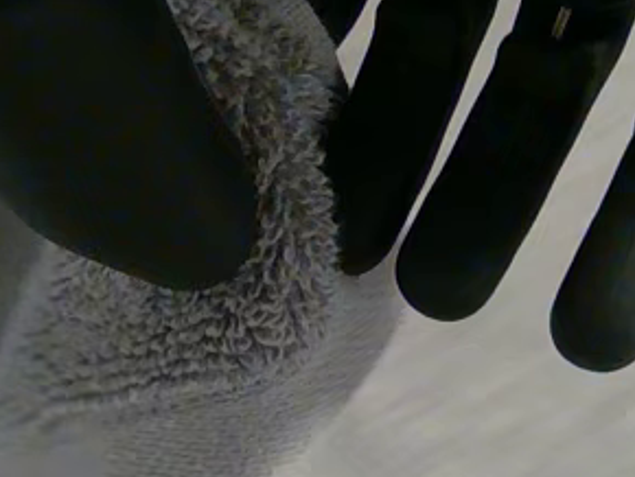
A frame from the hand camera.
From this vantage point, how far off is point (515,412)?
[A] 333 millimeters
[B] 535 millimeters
[B]

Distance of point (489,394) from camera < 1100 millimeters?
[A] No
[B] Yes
[B]

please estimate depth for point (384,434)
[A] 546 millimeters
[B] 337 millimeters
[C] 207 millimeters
[A]

